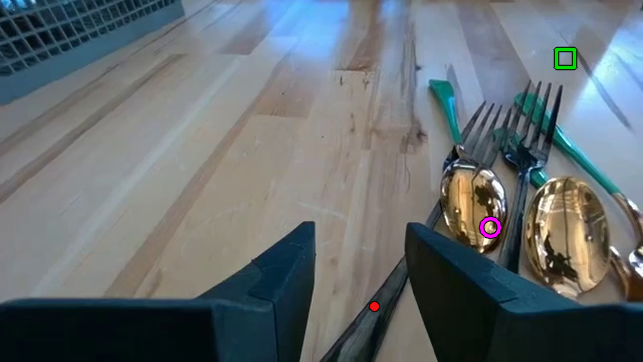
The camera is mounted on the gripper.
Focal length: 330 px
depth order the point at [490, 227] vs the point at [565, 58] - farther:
The point at [565, 58].
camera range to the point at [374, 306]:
138 mm.
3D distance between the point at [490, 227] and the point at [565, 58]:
244 mm.
